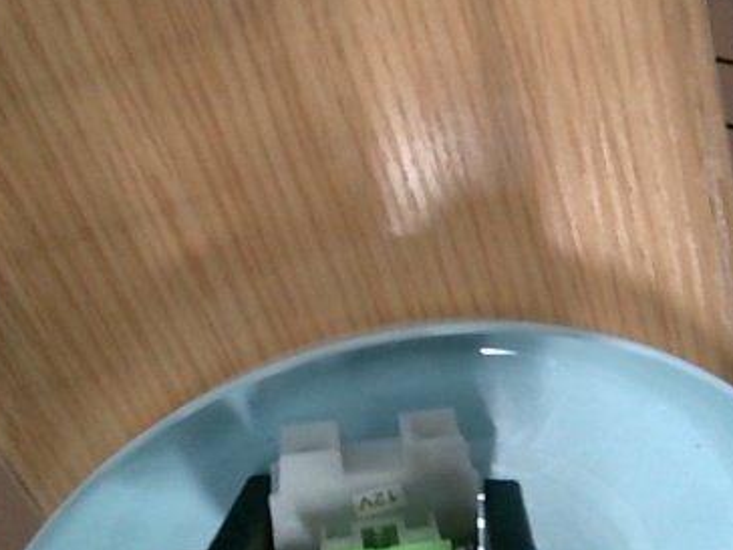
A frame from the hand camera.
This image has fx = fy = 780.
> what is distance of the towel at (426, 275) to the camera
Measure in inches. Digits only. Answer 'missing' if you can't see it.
missing
> At which pixel can you see the plate, and how far away, in inches? Answer 'missing' if you can't see it.
(689, 468), 6.3 in
